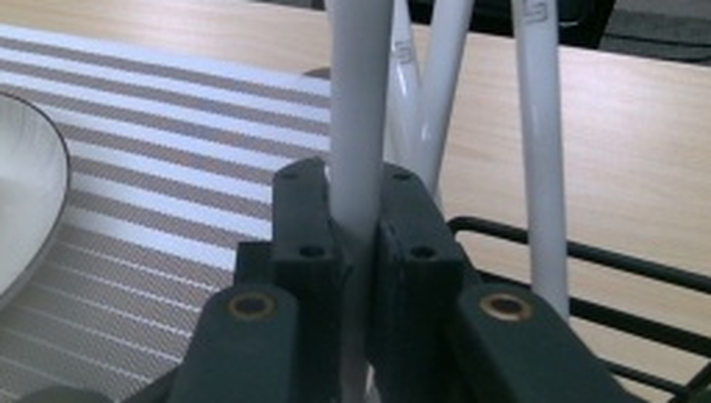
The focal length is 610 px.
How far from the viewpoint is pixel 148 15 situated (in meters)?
0.433

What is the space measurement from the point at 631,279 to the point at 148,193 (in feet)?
0.816

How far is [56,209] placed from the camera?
11.15 inches

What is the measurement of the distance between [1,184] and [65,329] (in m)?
0.105

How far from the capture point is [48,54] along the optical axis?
402 millimetres

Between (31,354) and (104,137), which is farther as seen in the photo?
(104,137)

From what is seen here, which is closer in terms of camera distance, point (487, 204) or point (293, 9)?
point (487, 204)

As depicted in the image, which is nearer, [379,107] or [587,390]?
[587,390]

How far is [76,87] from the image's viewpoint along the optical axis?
38.1 centimetres

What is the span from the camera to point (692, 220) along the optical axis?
325 mm

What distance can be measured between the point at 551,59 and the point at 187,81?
30.7cm

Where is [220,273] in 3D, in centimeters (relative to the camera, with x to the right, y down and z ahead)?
(-6.7, 3.5, 29.6)

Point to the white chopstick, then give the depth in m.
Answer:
(362, 48), 0.078 m

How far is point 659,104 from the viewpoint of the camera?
14.92 inches

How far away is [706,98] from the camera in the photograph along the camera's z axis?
1.252 feet

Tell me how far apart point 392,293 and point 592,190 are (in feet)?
0.932

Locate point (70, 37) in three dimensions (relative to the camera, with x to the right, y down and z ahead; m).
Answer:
(-0.208, -0.120, 0.414)

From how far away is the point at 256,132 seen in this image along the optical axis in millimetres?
357
